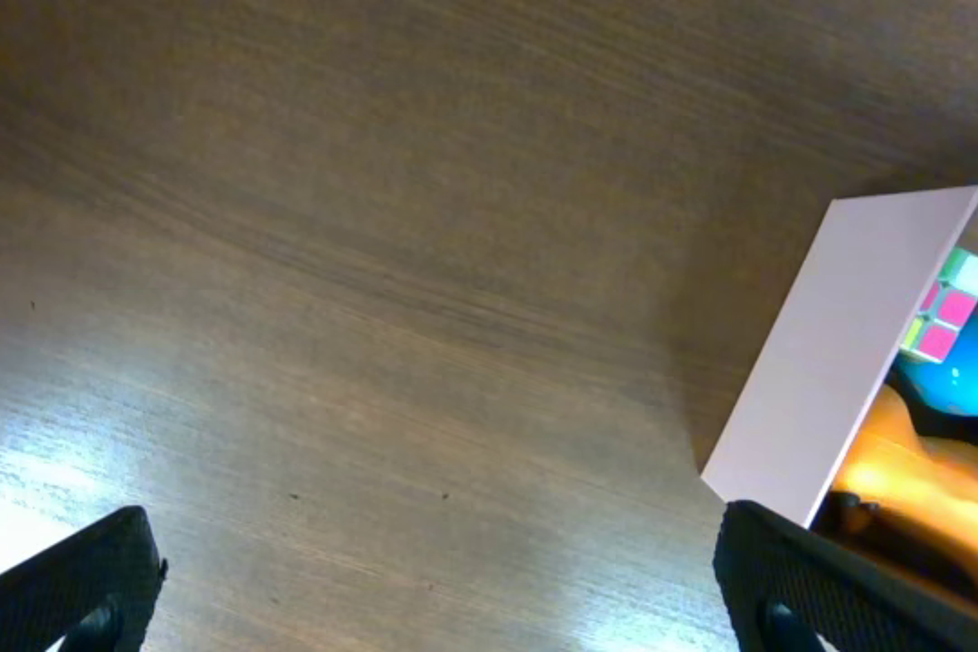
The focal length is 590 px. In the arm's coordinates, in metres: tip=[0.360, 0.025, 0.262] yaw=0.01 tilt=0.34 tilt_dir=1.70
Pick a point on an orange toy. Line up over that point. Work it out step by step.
Orange toy: pixel (942, 488)
Spot straight below the gripper: (462, 329)
Gap right in the image ≈ 0.252 m
Gap up in the image ≈ -0.073 m
Image right, in the arm's axes = (cos(yaw), sin(yaw)) = (cos(0.01), sin(0.01)) = (1.000, 0.010)
Image up, in the arm's axes = (-sin(yaw), cos(yaw)) = (-0.010, 1.000)
Move = gap right × image right + gap up × image up = 0.252 × (1.000, 0.010) + (-0.073) × (-0.010, 1.000) = (0.253, -0.070) m
Target = tip + move = (0.360, 0.025) + (0.253, -0.070) = (0.613, -0.045) m
Distance to move = √(0.253² + (-0.070)²) = 0.263 m
Already lined up (within 0.02 m)? 0.263 ≥ 0.02, so no
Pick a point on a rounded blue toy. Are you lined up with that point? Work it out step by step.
Rounded blue toy: pixel (968, 386)
Spot straight below the gripper: (462, 329)
Gap right in the image ≈ 0.269 m
Gap up in the image ≈ -0.021 m
Image right, in the arm's axes = (cos(yaw), sin(yaw)) = (cos(0.01), sin(0.01)) = (1.000, 0.010)
Image up, in the arm's axes = (-sin(yaw), cos(yaw)) = (-0.010, 1.000)
Move = gap right × image right + gap up × image up = 0.269 × (1.000, 0.010) + (-0.021) × (-0.010, 1.000) = (0.269, -0.018) m
Target = tip + move = (0.360, 0.025) + (0.269, -0.018) = (0.629, 0.007) m
Distance to move = √(0.269² + (-0.018)²) = 0.270 m
Lined up (within 0.02 m)? 0.270 ≥ 0.02, so no
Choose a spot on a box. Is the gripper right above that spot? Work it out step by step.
Box: pixel (886, 241)
Spot straight below the gripper: (462, 329)
Gap right in the image ≈ 0.210 m
Gap up in the image ≈ 0.054 m
Image right, in the arm's axes = (cos(yaw), sin(yaw)) = (cos(0.01), sin(0.01)) = (1.000, 0.010)
Image up, in the arm's axes = (-sin(yaw), cos(yaw)) = (-0.010, 1.000)
Move = gap right × image right + gap up × image up = 0.210 × (1.000, 0.010) + 0.054 × (-0.010, 1.000) = (0.209, 0.056) m
Target = tip + move = (0.360, 0.025) + (0.209, 0.056) = (0.569, 0.081) m
Distance to move = √(0.209² + 0.056²) = 0.216 m
Lined up (within 0.02 m)? 0.216 ≥ 0.02, so no
